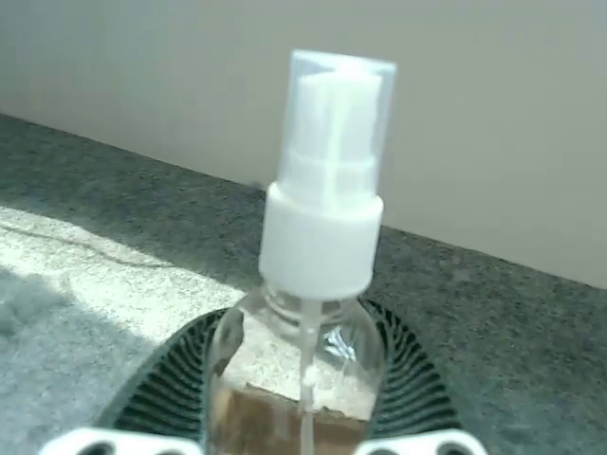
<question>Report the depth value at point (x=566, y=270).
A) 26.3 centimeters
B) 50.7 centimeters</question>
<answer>A</answer>
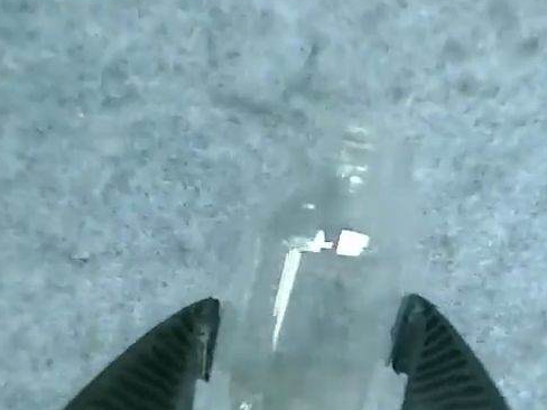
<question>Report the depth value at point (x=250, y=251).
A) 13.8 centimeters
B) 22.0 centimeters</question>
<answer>A</answer>
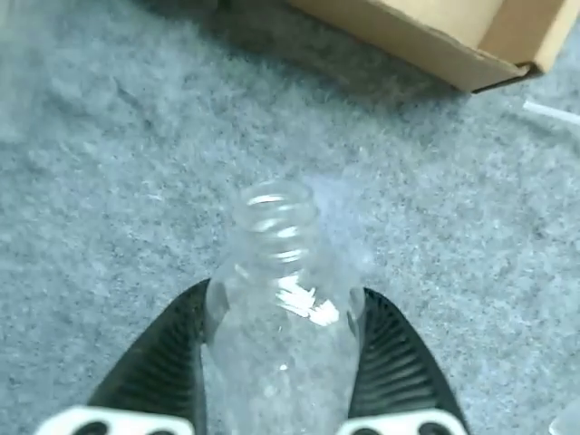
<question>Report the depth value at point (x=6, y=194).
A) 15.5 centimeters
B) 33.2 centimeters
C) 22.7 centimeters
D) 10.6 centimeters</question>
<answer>A</answer>
